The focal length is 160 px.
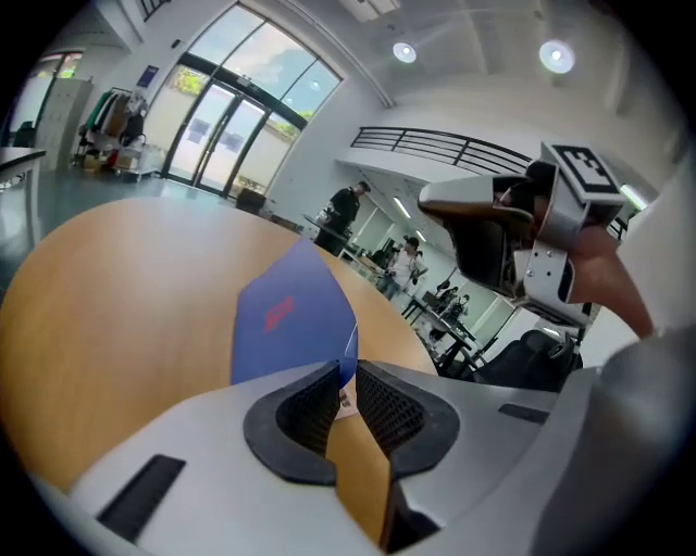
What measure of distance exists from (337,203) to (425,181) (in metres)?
1.539

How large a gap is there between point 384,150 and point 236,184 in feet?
11.032

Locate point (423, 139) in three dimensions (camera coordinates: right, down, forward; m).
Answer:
(1.551, -2.840, 2.493)

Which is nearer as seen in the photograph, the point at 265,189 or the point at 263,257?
the point at 263,257

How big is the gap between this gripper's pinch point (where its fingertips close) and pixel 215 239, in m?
0.426

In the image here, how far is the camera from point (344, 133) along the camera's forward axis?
339.8 centimetres

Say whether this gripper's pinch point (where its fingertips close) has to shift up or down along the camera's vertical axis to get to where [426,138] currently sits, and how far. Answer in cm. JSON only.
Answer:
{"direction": "up", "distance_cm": 289.5}

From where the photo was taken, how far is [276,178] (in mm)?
3319

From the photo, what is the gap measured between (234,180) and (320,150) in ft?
7.137

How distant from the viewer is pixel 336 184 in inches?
168.33

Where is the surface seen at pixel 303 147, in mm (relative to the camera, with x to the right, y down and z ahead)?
(-984, -3167, 3174)

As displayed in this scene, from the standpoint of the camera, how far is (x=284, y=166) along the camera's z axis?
3239 mm

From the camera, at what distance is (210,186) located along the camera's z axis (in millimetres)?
2704

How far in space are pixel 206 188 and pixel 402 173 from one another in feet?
13.378

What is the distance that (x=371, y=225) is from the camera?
6.168 metres

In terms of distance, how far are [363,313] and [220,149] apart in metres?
4.359

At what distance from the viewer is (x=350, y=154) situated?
3.448 metres

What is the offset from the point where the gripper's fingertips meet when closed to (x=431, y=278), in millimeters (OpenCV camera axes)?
(3489, -165, 6184)

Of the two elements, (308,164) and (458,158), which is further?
(308,164)

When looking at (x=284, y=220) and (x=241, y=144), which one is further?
(x=284, y=220)

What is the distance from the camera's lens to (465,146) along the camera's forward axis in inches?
76.94

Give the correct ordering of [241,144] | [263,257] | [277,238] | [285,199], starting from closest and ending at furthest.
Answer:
[263,257] → [277,238] → [241,144] → [285,199]

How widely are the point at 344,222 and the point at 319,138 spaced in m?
2.673

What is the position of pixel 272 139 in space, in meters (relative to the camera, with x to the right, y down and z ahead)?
(-1.667, -3.236, 2.863)

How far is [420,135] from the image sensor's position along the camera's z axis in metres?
2.533

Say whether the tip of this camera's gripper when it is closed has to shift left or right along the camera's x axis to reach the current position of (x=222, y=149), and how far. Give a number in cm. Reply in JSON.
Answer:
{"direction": "left", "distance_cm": 259.7}

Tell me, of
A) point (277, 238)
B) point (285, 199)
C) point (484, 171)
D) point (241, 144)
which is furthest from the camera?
point (285, 199)
